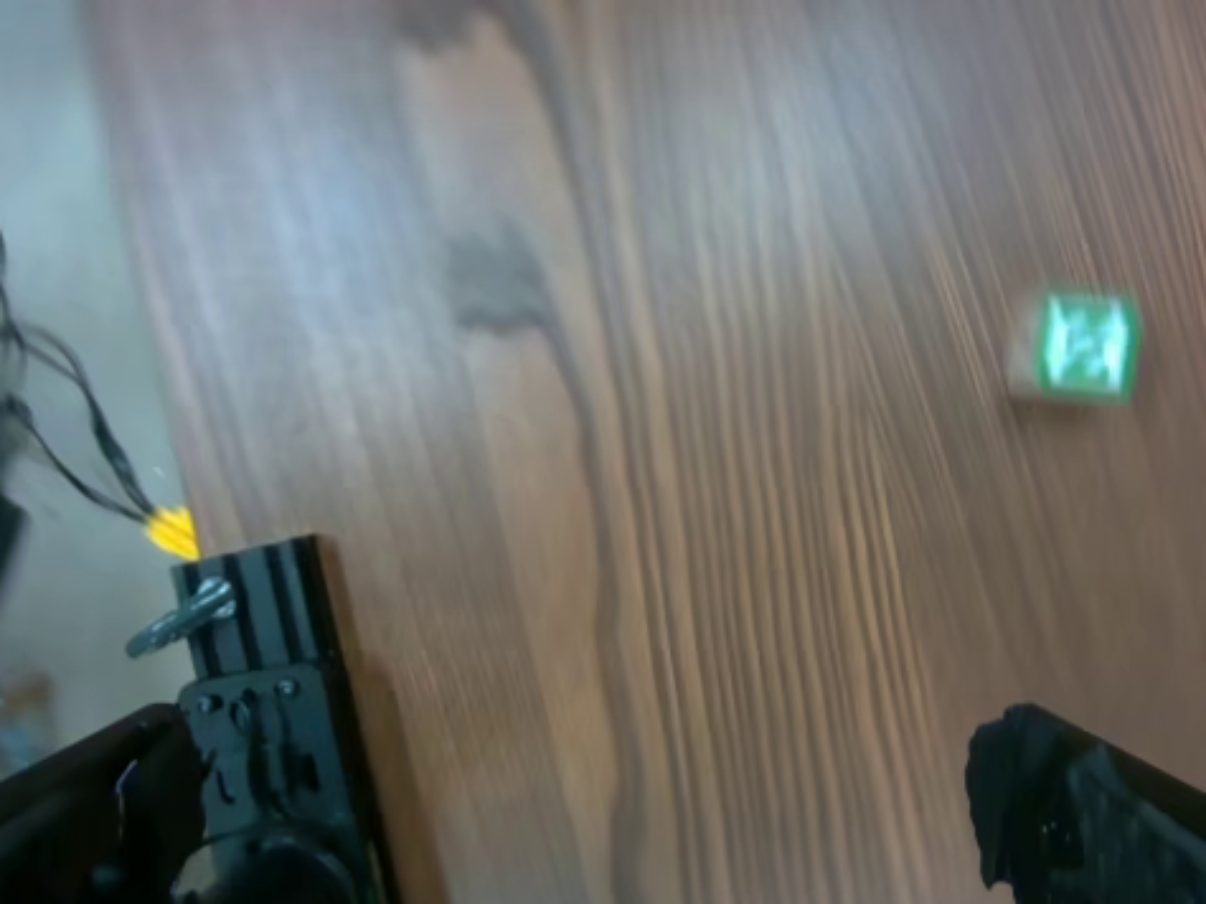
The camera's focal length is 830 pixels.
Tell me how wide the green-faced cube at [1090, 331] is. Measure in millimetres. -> Approximately 32 millimetres.
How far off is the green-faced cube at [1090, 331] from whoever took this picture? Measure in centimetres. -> Approximately 27.2 centimetres.
